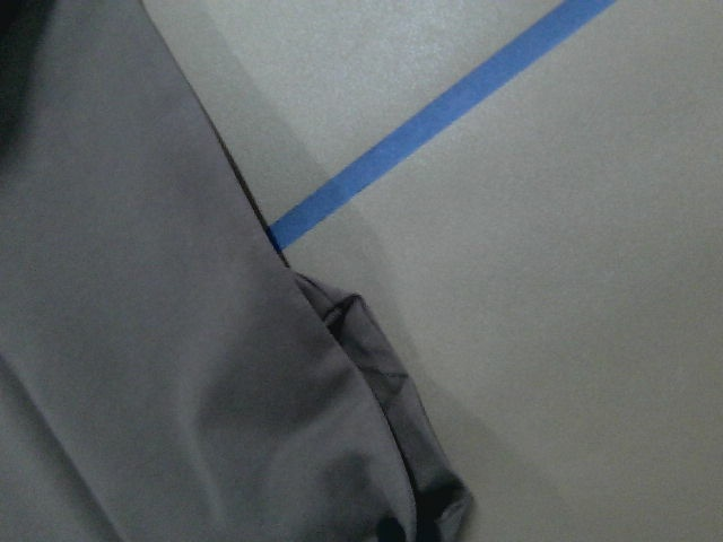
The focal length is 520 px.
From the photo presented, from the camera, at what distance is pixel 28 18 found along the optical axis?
0.22 m

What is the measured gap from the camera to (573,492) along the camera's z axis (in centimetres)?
15.6

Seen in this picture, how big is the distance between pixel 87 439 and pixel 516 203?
178mm

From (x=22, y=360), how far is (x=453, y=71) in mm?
198

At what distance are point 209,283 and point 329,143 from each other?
0.07 metres

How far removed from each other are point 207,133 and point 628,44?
14.6 centimetres

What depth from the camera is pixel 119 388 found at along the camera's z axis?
19.7 cm

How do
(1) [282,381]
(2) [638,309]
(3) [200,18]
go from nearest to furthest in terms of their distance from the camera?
(2) [638,309] → (1) [282,381] → (3) [200,18]

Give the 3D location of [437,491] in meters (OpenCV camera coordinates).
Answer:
(0.023, 0.070, 0.164)

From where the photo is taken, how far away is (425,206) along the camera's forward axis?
175 mm

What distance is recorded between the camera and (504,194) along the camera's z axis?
0.17 meters

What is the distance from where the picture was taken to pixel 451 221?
0.17m

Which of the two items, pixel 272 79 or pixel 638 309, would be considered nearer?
pixel 638 309

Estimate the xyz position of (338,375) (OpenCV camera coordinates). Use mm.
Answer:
(-8, 36, 175)

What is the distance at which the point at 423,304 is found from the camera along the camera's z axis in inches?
6.79

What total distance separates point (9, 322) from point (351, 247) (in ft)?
0.47

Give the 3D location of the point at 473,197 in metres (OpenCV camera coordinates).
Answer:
(0.036, -0.024, 0.171)

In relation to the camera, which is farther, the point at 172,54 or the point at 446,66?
the point at 172,54

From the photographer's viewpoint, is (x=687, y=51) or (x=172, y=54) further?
(x=172, y=54)

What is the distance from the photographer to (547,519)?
157mm

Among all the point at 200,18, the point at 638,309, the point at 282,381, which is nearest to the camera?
the point at 638,309

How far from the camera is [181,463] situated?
186 mm
